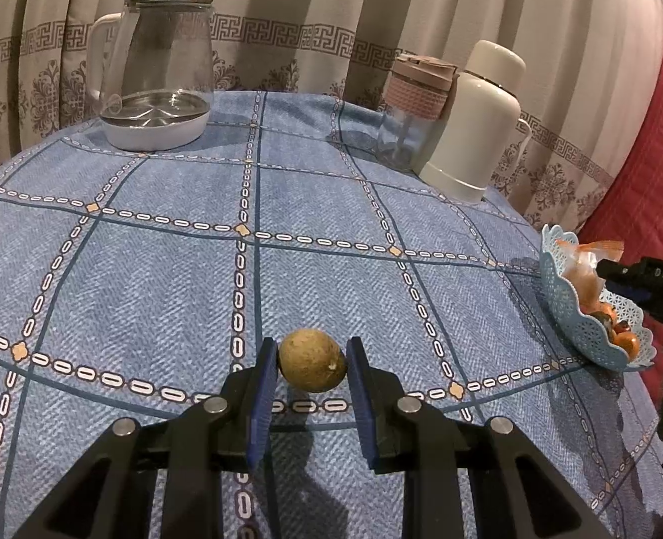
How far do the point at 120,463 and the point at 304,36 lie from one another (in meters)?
0.58

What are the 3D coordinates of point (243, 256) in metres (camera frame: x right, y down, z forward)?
(-0.060, -0.009, 0.203)

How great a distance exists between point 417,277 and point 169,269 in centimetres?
18.5

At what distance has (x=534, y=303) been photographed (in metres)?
0.27

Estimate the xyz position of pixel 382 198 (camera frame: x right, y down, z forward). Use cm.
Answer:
(5.6, -7.7, 32.6)

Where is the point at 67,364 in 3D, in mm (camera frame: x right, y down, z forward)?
(-130, 48, 105)

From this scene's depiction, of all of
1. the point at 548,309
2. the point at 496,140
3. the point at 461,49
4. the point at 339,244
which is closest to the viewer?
the point at 339,244

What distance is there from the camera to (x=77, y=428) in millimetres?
88

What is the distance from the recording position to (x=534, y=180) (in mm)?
709

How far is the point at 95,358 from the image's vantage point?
0.378ft

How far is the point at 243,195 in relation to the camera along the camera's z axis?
256mm

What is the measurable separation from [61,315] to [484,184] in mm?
514

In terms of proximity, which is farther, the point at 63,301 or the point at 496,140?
the point at 496,140

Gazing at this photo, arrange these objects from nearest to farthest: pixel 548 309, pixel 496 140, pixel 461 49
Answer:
1. pixel 548 309
2. pixel 496 140
3. pixel 461 49

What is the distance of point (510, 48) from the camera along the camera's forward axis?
47.6 cm

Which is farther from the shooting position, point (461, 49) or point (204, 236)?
point (461, 49)

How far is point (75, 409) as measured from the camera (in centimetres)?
9.3

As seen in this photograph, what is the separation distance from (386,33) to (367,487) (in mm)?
637

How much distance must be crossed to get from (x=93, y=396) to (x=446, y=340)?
0.700 ft

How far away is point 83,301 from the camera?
0.435 feet

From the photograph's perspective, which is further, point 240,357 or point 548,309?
point 548,309

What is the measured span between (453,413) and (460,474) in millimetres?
38

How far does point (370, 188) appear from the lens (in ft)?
1.10
